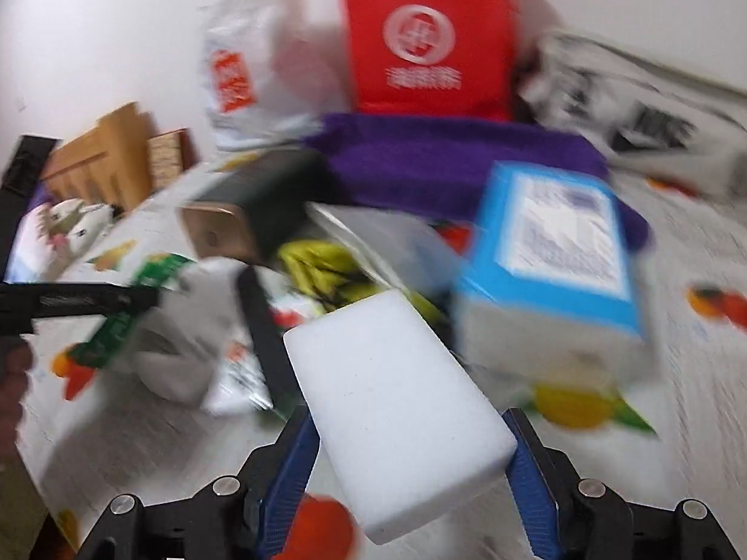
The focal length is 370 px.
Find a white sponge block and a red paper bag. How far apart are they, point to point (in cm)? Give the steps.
White sponge block: pixel (413, 441), depth ≈ 9.7 cm
Red paper bag: pixel (430, 24), depth ≈ 36.9 cm
Offset across the image ≈ 41.6 cm
Depth offset = 36.9 − 9.7 = 27.2 cm
Total distance = √(offset across the image² + depth offset²) = √(41.6² + 27.2²) = 49.7 cm
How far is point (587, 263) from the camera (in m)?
0.174
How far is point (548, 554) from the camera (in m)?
0.063
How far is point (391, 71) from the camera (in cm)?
43.7
